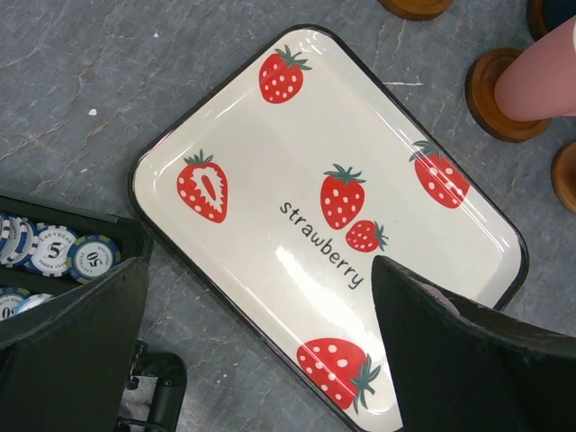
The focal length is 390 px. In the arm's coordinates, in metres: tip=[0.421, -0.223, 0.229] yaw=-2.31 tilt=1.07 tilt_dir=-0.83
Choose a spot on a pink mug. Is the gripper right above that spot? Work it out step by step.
Pink mug: pixel (575, 69)
Where the gripper would land: (224, 278)
Offset right in the picture ≈ 0.296 m
Offset up in the picture ≈ 0.175 m
Picture right, in the arm's axes = (cos(yaw), sin(yaw)) = (cos(-2.31), sin(-2.31)) = (-0.674, -0.739)
Picture up, in the arm's axes = (-sin(yaw), cos(yaw)) = (0.739, -0.674)
Move = offset right × picture right + offset up × picture up = 0.296 × (-0.674, -0.739) + 0.175 × (0.739, -0.674) = (-0.070, -0.337) m
New position = tip + move = (0.421, -0.223) + (-0.070, -0.337) = (0.351, -0.560) m
Length of the move = √((-0.070)² + (-0.337)²) = 0.344 m
Lined up (within 0.02 m)? 0.344 ≥ 0.02, so no
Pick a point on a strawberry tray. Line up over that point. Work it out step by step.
Strawberry tray: pixel (297, 182)
Where the gripper would land: (224, 278)
Offset right in the picture ≈ 0.069 m
Offset up in the picture ≈ 0.093 m
Picture right, in the arm's axes = (cos(yaw), sin(yaw)) = (cos(-2.31), sin(-2.31)) = (-0.674, -0.739)
Picture up, in the arm's axes = (-sin(yaw), cos(yaw)) = (0.739, -0.674)
Move = offset right × picture right + offset up × picture up = 0.069 × (-0.674, -0.739) + 0.093 × (0.739, -0.674) = (0.022, -0.114) m
New position = tip + move = (0.421, -0.223) + (0.022, -0.114) = (0.443, -0.337) m
Length of the move = √(0.022² + (-0.114)²) = 0.116 m
Lined up before the move (within 0.02 m)? 0.116 ≥ 0.02, so no
